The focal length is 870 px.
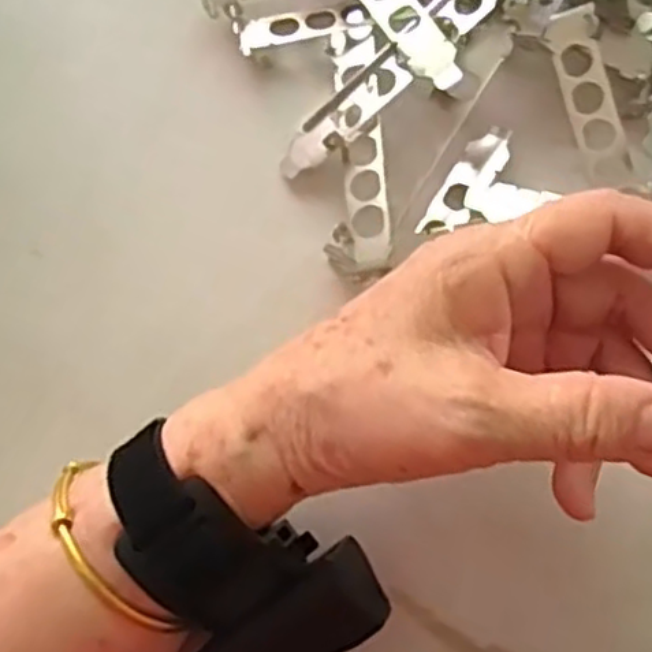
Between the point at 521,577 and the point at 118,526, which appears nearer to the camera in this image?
the point at 118,526

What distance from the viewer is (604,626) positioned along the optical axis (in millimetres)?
332

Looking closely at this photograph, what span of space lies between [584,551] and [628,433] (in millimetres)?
112

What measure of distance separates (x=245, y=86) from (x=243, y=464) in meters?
0.18

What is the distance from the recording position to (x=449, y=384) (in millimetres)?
240

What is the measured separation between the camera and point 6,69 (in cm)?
37.1

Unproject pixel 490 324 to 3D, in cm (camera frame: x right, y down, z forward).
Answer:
(4.8, -0.1, 25.5)

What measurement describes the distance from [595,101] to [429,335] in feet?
0.49

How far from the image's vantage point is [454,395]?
0.782 feet

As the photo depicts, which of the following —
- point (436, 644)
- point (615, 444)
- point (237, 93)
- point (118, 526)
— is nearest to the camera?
point (615, 444)

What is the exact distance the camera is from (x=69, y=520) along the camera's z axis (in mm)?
279

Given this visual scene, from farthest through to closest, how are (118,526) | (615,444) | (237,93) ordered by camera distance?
1. (237,93)
2. (118,526)
3. (615,444)

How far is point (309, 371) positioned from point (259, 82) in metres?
0.16

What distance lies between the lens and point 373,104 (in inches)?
13.71

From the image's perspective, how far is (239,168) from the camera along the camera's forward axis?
36.1cm

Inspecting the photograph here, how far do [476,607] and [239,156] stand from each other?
0.20 metres

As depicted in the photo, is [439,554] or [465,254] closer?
[465,254]

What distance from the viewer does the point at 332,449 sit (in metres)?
0.25

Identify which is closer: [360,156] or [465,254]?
[465,254]

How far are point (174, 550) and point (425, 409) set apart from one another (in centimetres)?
9.2

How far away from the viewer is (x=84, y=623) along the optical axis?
0.898ft

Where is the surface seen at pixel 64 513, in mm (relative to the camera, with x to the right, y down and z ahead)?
(-82, 59, 281)

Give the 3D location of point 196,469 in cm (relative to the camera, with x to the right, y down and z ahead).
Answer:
(-3.9, 4.3, 26.8)
